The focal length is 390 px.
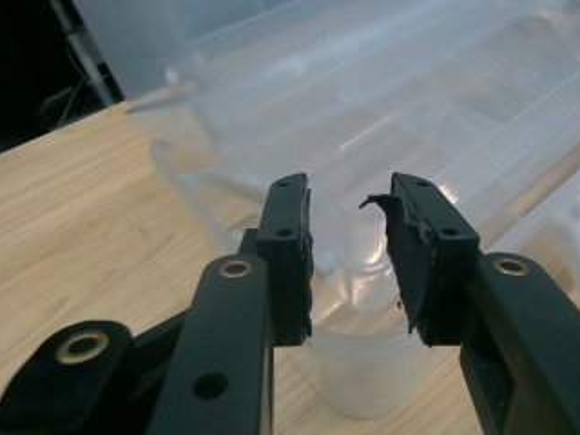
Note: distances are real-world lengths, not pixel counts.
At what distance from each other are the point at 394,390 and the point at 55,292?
0.812 ft

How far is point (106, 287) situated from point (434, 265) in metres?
0.27

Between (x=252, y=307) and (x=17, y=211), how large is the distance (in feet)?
1.26

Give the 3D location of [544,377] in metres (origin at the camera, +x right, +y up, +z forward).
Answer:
(0.034, -0.021, 0.049)

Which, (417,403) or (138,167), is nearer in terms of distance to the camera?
(417,403)

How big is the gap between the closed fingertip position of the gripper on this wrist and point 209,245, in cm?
21.4

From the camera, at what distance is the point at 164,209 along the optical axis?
13.57 inches

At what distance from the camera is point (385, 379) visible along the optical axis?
0.22m

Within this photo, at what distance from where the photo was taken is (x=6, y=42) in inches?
64.25

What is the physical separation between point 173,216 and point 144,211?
0.096 feet

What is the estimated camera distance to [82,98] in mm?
1842

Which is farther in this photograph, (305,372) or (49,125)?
(49,125)

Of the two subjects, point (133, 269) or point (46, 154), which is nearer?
point (133, 269)

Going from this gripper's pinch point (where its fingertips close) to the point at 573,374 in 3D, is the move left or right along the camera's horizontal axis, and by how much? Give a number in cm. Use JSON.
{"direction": "right", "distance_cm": 1.8}

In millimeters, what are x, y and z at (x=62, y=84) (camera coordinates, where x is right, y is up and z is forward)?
(-1026, 604, 1865)

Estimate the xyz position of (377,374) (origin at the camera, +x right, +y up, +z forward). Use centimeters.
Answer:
(5.1, -9.0, 22.2)

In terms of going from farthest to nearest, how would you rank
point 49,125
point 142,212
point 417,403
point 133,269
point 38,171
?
1. point 49,125
2. point 38,171
3. point 142,212
4. point 133,269
5. point 417,403

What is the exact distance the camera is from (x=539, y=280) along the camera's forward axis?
68 millimetres

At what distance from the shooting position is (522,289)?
0.07 meters

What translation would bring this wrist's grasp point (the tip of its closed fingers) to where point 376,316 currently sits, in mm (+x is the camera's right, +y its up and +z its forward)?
(36, -61, 137)

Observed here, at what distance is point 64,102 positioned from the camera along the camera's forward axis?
6.028ft

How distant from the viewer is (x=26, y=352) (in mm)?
269

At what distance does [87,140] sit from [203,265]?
0.24 meters

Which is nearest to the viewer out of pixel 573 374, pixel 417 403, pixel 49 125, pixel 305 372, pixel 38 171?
pixel 573 374

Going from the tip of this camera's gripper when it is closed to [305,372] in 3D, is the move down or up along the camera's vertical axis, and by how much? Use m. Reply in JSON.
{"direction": "down", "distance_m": 0.088}

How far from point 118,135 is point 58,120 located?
5.174 feet

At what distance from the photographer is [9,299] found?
11.87 inches
